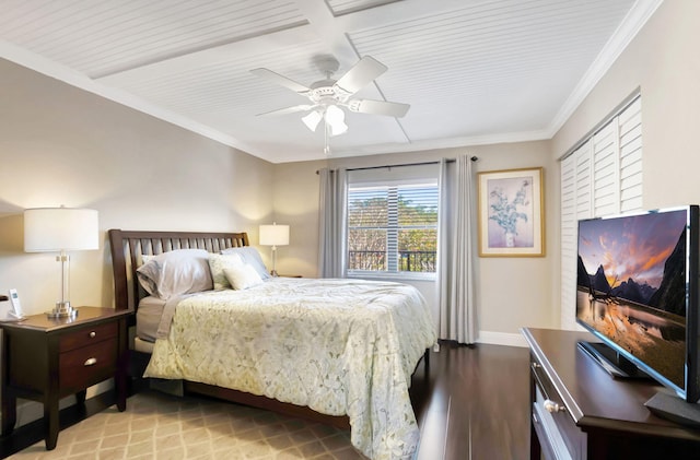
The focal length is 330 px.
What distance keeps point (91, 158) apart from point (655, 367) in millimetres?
3658

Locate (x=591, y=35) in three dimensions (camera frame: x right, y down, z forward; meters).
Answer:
(1.52, -1.23, 2.10)

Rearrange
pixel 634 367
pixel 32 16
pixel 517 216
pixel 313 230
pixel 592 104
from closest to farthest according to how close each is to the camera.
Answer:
pixel 634 367
pixel 32 16
pixel 592 104
pixel 517 216
pixel 313 230

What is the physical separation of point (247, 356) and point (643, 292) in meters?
2.15

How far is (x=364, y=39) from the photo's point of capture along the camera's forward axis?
6.98 feet

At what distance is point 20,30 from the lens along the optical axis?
6.88ft

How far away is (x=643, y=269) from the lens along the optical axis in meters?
1.09

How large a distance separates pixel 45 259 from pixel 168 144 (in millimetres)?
1542

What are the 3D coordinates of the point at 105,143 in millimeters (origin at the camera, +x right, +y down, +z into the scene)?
(-2103, -743, 2871)

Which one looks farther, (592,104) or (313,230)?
(313,230)

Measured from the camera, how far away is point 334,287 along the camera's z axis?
3141 millimetres

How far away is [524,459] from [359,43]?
107 inches

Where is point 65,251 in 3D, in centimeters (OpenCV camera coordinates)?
(-218, 17, 256)

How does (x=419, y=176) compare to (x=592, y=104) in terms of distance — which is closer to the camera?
(x=592, y=104)

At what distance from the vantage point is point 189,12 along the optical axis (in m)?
1.90

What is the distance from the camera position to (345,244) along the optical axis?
480cm

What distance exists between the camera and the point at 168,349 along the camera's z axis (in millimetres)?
2527

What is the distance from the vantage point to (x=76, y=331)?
7.15ft

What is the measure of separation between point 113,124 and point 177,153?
69 centimetres

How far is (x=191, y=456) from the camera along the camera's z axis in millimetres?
1971

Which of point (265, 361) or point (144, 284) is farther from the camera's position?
point (144, 284)

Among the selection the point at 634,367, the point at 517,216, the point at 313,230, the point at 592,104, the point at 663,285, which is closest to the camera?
the point at 663,285

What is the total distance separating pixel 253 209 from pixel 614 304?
4.33m
